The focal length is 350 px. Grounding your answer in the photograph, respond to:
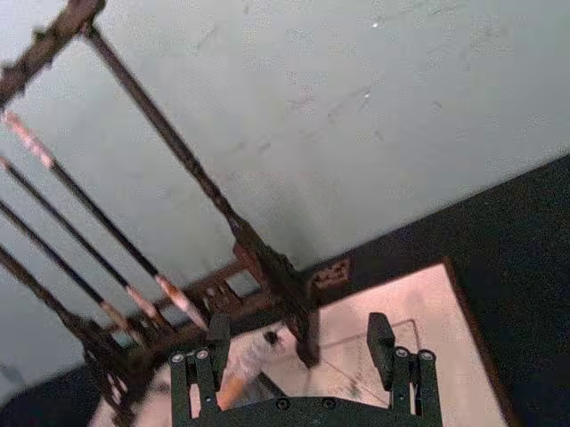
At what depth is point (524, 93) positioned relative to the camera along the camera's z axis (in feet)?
1.066

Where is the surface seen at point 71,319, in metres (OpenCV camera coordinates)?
(-0.238, 0.120, 0.392)

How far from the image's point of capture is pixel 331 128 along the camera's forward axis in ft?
1.209

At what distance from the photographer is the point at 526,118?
1.098 ft

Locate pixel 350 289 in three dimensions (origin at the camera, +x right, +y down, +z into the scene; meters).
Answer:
(0.072, 0.080, 0.372)

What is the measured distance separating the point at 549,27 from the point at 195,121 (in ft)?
1.117

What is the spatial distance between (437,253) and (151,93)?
339 mm

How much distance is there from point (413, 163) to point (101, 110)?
1.159ft

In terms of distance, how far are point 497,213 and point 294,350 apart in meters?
0.236

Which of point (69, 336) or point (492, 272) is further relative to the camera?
point (69, 336)

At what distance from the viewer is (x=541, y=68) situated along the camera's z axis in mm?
313

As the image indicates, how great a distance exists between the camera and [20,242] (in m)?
0.524

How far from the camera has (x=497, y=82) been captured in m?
0.324

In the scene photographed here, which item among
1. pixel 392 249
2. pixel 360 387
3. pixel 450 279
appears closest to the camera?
pixel 360 387

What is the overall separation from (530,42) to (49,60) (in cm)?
40.0

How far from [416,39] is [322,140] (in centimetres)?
12.8

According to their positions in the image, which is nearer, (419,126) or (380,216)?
(419,126)

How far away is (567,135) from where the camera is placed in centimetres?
33.6

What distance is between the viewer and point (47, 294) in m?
0.381

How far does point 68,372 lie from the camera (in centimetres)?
66.2

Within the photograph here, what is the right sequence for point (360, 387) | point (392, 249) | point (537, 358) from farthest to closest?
point (392, 249) → point (360, 387) → point (537, 358)

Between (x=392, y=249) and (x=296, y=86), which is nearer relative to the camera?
(x=296, y=86)

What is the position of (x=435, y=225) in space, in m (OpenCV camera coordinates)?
(0.163, 0.012, 0.372)
